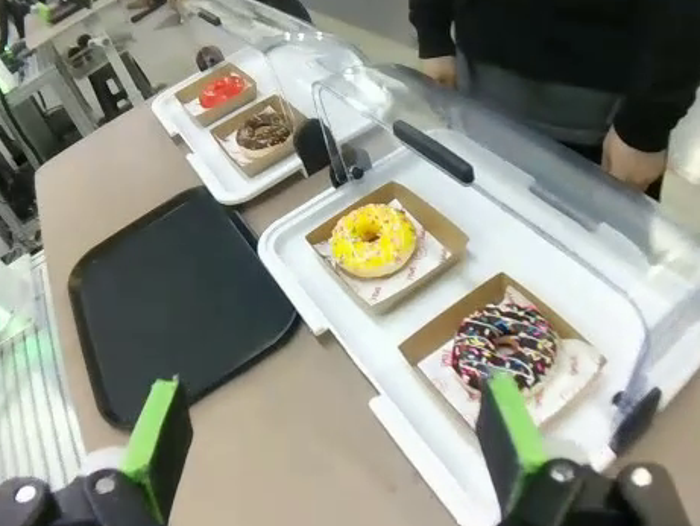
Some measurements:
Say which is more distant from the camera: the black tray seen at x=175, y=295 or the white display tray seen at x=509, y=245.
It's the black tray.

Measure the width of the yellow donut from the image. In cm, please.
About 9.0 centimetres, judging by the image.

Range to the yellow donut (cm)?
About 60.3 centimetres from the camera.

